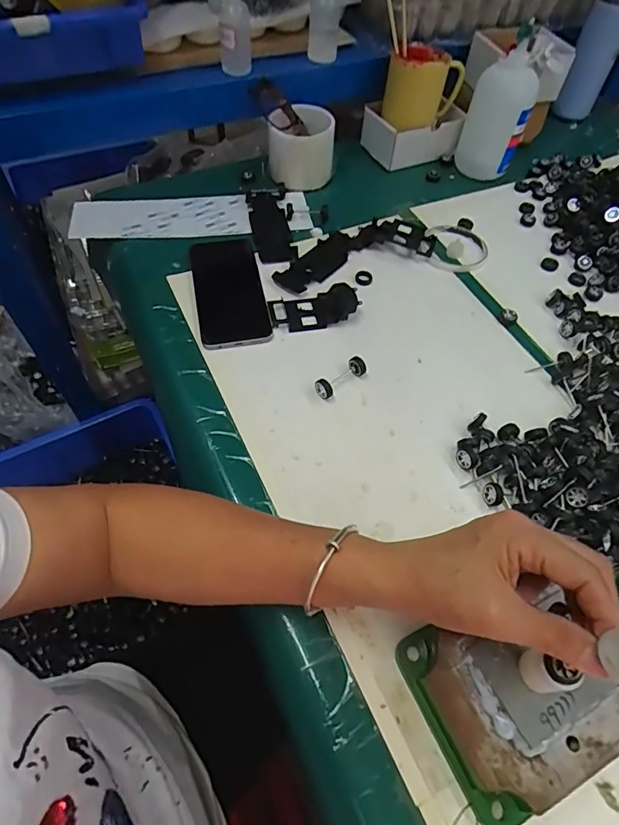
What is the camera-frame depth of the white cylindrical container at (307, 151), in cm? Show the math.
Edges: (299, 103), (299, 191)
True span across the line of sight ≈ 11.6 cm
Span in pixels = 191 - 103 = 88 px
Focal length ≈ 470 px
Distance from the camera = focal length * true span / span in pixels = 470 * 11.6 / 88 = 62.0 cm
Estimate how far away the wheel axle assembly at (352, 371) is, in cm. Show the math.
Edges: (316, 394), (364, 361)
True span across the line of sight ≈ 5.7 cm
Span in pixels = sqrt((364 - 316)^2 + (394 - 361)^2) = 58 px
Distance from the camera = focal length * true span / span in pixels = 470 * 5.7 / 58 = 46.2 cm
